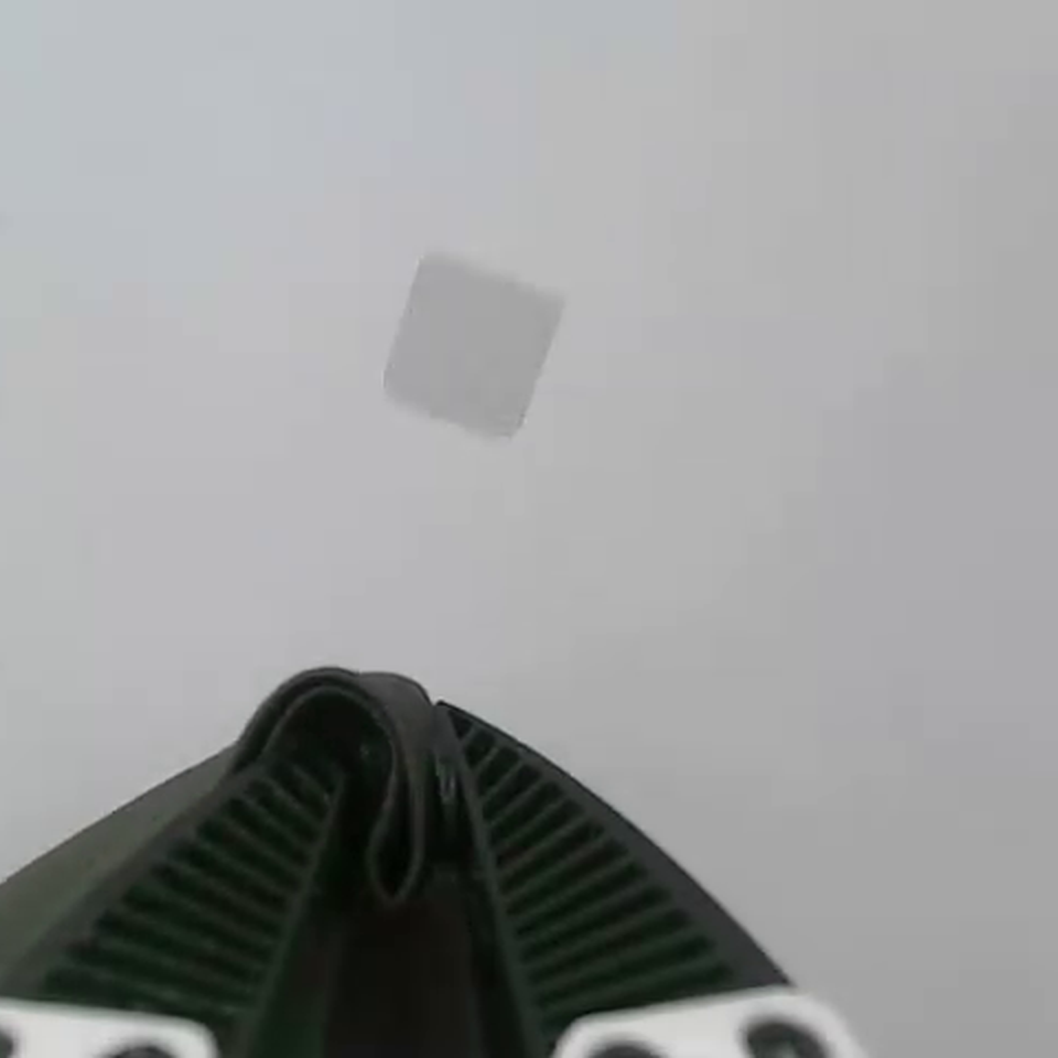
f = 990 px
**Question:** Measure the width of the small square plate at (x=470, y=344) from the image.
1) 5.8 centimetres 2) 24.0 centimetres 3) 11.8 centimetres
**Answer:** 1)

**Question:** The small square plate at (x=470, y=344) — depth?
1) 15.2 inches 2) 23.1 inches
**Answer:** 1)

